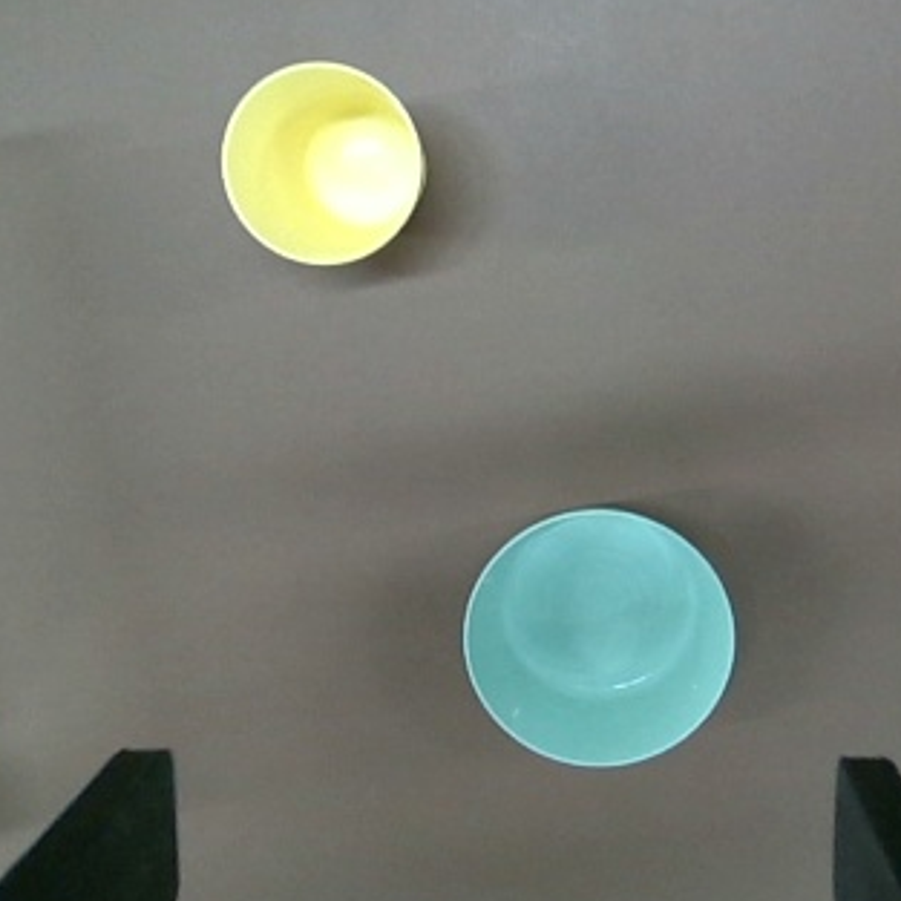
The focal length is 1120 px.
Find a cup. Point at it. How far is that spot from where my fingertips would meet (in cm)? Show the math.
Where the fingertips would meet: at (511, 773), depth ≈ 16.4 cm
Cup: at (320, 145), depth ≈ 48.5 cm
Ahead = object depth - fingertip depth = 48.5 - 16.4 = 32.1 cm
Right of the fingertips ≈ -10.3 cm
Down from the fingertips ≈ -15.2 cm
Straight-line distance = √(ahead² + right² + down²) = √(32.1² + (-10.3)² + (-15.2)²) = 37.0 cm
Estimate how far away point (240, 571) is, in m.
0.536
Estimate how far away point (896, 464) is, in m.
0.525
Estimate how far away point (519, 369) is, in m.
0.517
